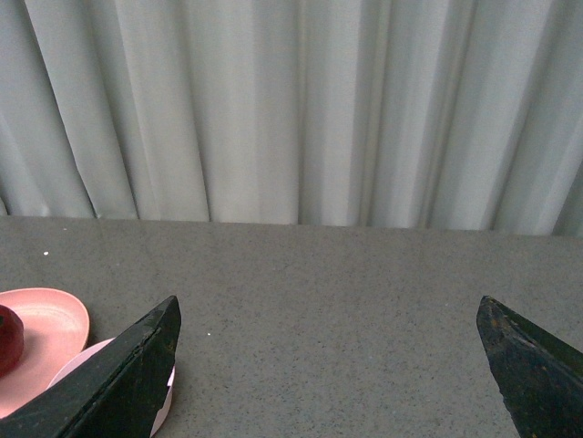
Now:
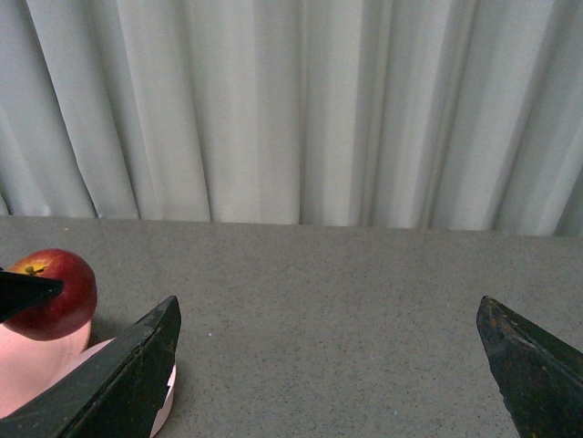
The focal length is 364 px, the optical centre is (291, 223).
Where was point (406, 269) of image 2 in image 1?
[405, 269]
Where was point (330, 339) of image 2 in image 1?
[328, 339]
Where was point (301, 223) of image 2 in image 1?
[299, 222]
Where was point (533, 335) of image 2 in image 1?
on the gripper
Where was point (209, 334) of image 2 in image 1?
[208, 334]
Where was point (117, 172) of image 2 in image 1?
[115, 173]
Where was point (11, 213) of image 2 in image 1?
[9, 214]
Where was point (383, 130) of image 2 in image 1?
[382, 130]
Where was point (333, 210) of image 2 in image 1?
[332, 210]
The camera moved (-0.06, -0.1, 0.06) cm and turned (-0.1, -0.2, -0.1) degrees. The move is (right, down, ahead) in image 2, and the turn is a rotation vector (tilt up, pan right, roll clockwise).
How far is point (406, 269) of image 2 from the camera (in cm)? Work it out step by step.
In image 1: (405, 269)
Lens distortion: small
Corrected for the turn = (405, 269) rotated by (0.1, 0.2, 0.1) degrees = (406, 269)
Disparity in x = 406 - 406 = 0 px, too small to triangulate
Estimated depth ≈ 57.8 cm
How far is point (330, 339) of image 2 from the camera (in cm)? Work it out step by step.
In image 1: (328, 339)
Lens distortion: small
Corrected for the turn = (328, 339) rotated by (0.1, 0.2, 0.1) degrees = (329, 338)
Disparity in x = 329 - 330 = -1 px, too small to triangulate
Estimated depth ≈ 45.6 cm
